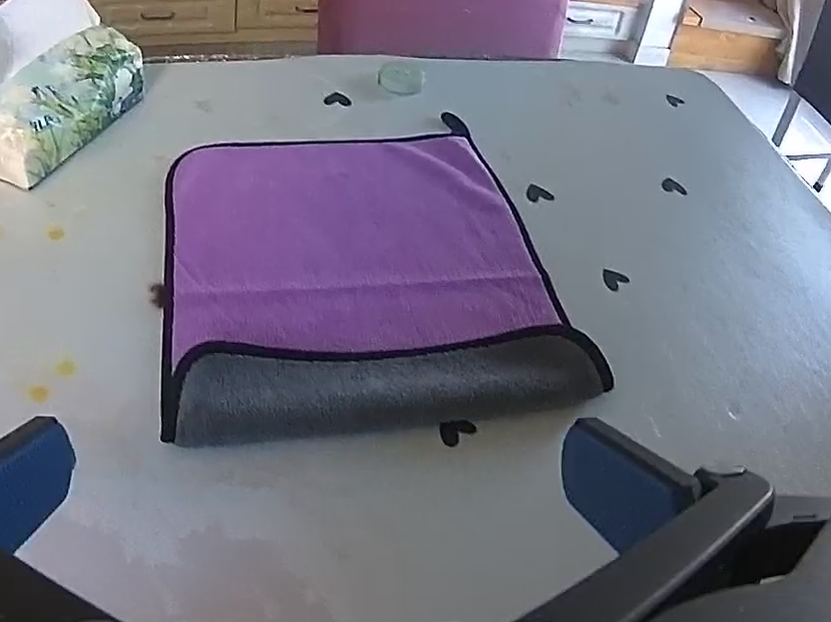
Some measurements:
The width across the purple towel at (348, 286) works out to 292 mm.
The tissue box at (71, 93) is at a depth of 613 mm.
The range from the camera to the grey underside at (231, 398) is 444 mm.
